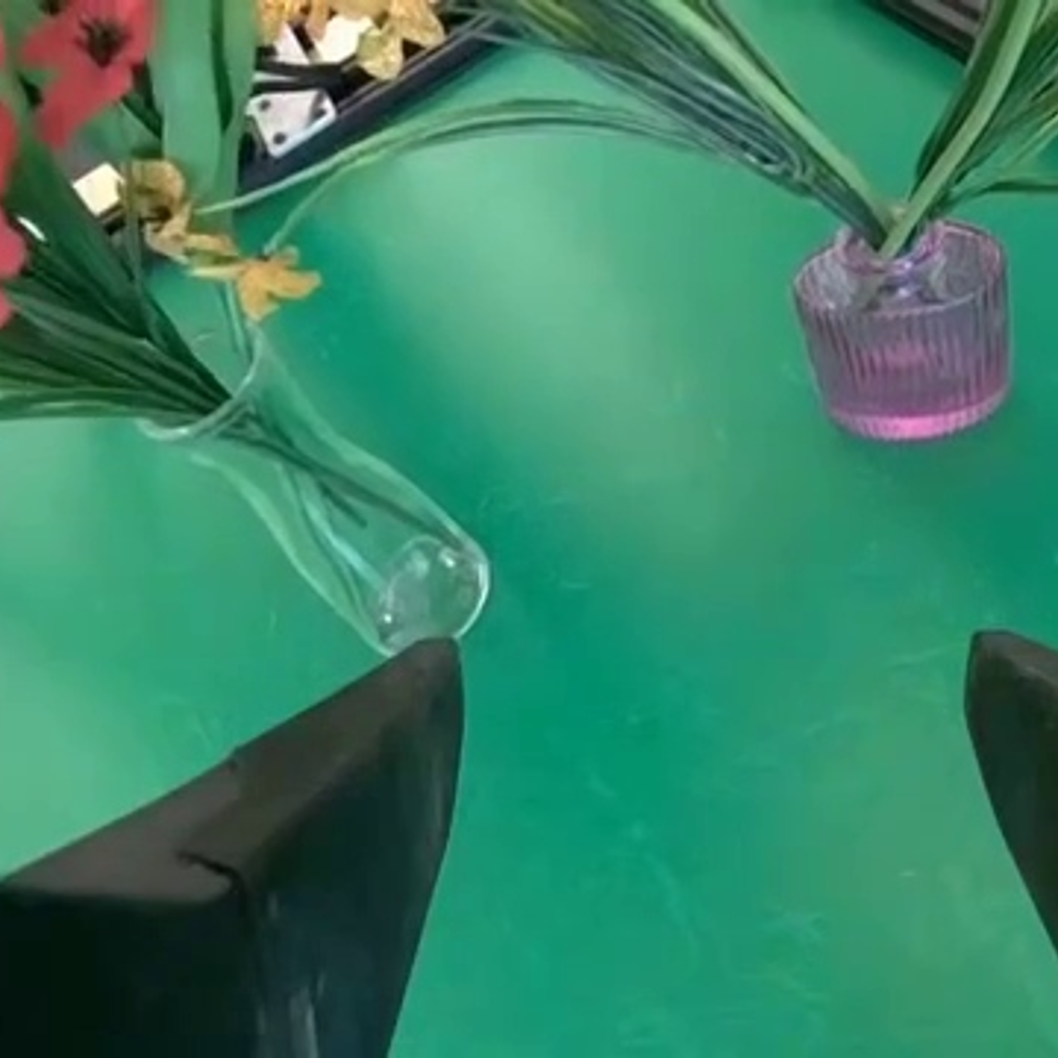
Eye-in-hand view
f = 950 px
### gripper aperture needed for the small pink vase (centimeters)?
6.8

